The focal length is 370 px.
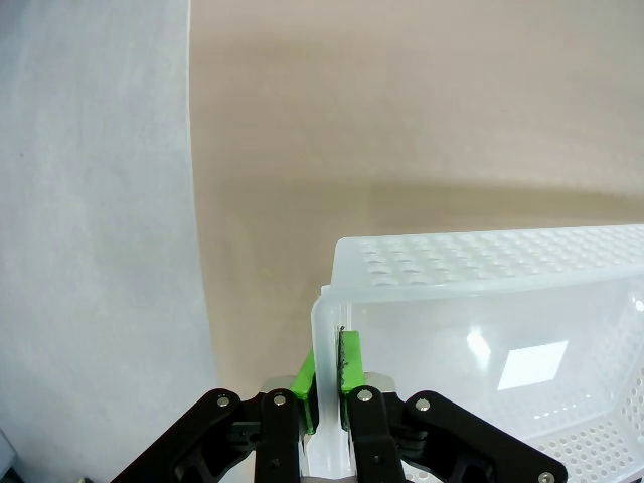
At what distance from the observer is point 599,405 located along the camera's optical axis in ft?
0.674

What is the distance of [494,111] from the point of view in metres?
0.168

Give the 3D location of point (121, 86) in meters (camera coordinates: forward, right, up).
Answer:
(1.015, -0.673, 0.541)

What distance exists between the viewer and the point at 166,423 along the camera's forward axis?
1.567 meters

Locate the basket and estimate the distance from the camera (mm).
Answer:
[484, 264], 124 mm

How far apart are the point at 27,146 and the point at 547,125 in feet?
5.495

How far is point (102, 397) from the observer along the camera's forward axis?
5.136 feet

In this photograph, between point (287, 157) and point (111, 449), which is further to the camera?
point (111, 449)

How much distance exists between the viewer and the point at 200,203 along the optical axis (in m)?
0.202

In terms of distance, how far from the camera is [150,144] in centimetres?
108.4

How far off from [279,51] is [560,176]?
170 mm

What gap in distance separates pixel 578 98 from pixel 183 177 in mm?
1136

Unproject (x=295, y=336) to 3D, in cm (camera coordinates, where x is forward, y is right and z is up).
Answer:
(22.9, -1.7, -5.8)

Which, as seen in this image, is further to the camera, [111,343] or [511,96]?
[111,343]

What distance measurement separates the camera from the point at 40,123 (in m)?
1.074

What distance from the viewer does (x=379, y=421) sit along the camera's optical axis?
0.089 m

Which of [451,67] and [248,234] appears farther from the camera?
[248,234]

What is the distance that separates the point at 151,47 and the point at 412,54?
113.8 centimetres
